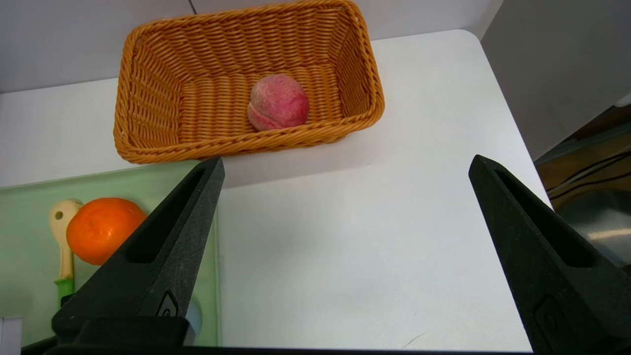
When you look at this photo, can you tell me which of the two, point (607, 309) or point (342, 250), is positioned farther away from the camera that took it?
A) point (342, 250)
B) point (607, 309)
A
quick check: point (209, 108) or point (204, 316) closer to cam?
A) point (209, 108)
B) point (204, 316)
B
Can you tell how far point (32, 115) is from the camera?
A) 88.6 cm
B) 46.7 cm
B
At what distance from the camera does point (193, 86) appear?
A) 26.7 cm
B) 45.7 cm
B
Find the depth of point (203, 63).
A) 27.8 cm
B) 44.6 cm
B
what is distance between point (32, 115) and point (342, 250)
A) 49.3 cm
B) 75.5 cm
A
